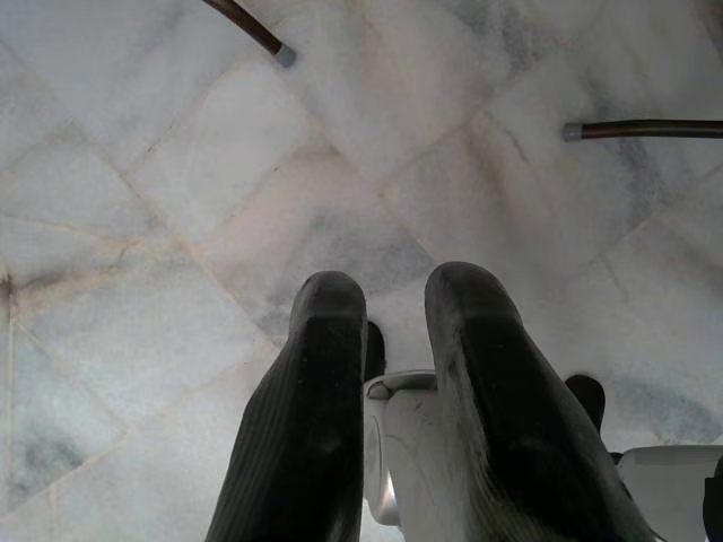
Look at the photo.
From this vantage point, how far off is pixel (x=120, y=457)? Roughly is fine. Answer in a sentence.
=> The camera's distance to pixel (x=120, y=457) comes out to 0.64 meters.
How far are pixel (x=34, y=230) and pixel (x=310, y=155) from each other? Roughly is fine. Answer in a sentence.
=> In the real scene, pixel (x=34, y=230) and pixel (x=310, y=155) are separated by 0.40 meters, point to point.
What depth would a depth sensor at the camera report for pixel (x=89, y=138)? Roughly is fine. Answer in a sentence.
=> Relative to the camera, pixel (x=89, y=138) sits at a depth of 0.64 meters.
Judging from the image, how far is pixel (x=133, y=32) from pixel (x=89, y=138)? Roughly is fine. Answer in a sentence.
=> Going straight from pixel (x=133, y=32) to pixel (x=89, y=138) covers 0.16 meters.
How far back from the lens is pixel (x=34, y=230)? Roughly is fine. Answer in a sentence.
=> From the viewpoint of this photo, pixel (x=34, y=230) is 0.64 meters away.
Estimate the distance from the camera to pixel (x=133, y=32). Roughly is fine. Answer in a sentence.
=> Along the camera's viewing axis, pixel (x=133, y=32) is 0.64 meters out.
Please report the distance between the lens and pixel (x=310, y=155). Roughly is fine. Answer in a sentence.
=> Seen from the camera, pixel (x=310, y=155) lies at a depth of 0.65 meters.
